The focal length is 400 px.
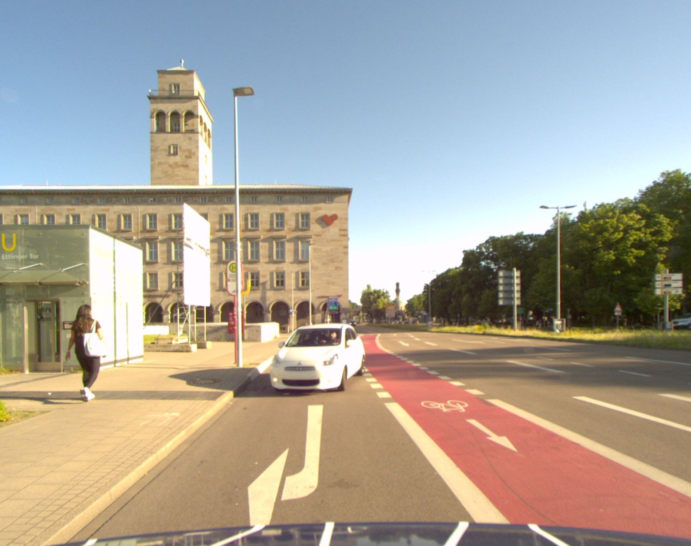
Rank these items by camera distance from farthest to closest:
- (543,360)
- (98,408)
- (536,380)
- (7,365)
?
(543,360), (7,365), (536,380), (98,408)

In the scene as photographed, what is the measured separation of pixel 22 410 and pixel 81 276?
17.4 ft

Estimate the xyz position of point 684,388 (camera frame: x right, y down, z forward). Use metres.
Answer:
(7.20, 2.49, 8.50)

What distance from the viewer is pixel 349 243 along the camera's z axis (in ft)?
188

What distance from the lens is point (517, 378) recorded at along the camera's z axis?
33.7ft

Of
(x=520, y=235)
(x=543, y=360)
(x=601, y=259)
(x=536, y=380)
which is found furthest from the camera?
(x=520, y=235)

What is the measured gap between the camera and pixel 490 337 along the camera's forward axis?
2917cm

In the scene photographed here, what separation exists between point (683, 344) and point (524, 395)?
481 inches

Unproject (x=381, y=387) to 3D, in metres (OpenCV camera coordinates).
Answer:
(0.85, 2.81, 9.43)

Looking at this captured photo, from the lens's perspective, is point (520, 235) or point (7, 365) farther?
point (520, 235)

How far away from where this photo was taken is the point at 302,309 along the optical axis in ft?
194

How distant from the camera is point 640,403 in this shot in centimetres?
720

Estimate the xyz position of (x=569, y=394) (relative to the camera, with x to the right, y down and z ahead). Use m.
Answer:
(4.64, 2.54, 8.19)

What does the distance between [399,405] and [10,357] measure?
1111 centimetres

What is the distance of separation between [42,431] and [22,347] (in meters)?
7.01

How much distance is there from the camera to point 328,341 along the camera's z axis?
9861 mm

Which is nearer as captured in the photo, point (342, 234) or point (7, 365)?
point (7, 365)

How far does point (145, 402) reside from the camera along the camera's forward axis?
7.37m

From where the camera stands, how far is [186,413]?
652cm

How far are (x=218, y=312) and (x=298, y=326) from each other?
38.9 ft

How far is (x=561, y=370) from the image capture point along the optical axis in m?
11.4

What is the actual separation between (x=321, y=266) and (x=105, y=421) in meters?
50.6

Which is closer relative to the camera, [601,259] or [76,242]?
[76,242]
